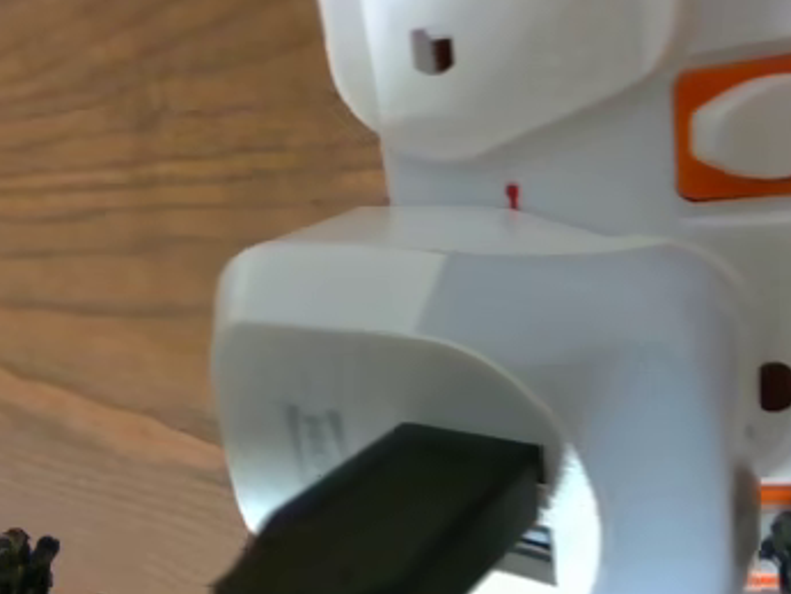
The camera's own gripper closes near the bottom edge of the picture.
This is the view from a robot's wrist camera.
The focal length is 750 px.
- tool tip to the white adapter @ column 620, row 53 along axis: 0.019 m
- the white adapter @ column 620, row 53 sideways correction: 0.027 m right
